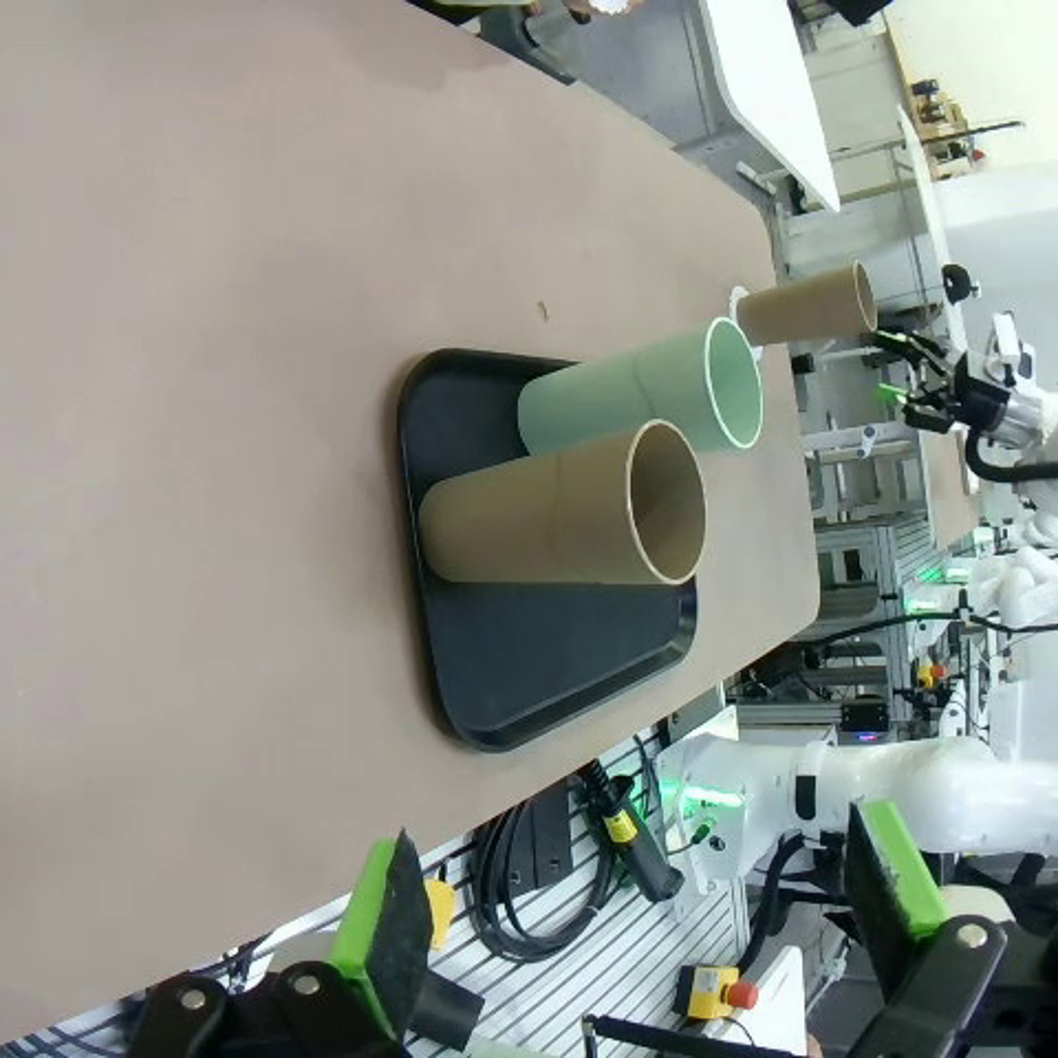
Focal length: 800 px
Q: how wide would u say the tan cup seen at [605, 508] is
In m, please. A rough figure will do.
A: 0.07 metres
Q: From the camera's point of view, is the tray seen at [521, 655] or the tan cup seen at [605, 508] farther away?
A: the tray
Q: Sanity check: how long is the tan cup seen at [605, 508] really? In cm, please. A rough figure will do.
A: 17 centimetres
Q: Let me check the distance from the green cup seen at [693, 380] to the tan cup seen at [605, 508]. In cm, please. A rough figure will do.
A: 13 centimetres
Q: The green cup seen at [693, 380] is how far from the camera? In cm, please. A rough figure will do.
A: 48 centimetres
